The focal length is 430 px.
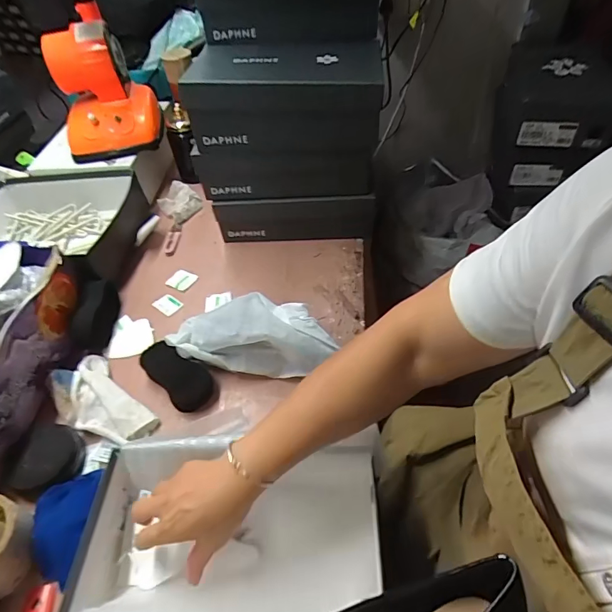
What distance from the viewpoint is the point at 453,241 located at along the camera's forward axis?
93.2 cm

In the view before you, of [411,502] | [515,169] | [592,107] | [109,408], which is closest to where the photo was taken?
[411,502]

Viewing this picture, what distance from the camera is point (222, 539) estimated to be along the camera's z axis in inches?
16.77

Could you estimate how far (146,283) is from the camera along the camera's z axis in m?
0.79

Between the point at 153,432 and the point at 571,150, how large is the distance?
0.91 m

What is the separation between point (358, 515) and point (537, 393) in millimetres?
295

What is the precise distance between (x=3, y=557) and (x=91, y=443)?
16.2cm

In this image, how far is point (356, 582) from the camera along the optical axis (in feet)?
1.45

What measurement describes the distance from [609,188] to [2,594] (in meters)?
0.67

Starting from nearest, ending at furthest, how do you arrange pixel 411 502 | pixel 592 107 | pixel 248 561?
1. pixel 248 561
2. pixel 411 502
3. pixel 592 107

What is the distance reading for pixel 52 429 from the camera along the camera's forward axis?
1.916 ft

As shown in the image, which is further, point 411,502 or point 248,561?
point 411,502

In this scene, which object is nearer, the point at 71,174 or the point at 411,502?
the point at 411,502

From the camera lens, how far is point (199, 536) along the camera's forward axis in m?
0.41

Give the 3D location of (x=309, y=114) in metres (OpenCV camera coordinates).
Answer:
(0.005, -0.285, 0.638)

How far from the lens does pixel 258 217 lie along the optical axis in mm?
794

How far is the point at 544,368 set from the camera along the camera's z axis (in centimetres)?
27.2

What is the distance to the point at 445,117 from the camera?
1.16 m

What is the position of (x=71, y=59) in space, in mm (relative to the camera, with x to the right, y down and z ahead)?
(-441, -463, 807)

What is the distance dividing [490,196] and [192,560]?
87.1 cm

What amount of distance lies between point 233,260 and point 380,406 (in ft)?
1.68

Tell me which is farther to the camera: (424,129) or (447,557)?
(424,129)

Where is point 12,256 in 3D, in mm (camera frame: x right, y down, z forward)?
(-432, -72, 633)
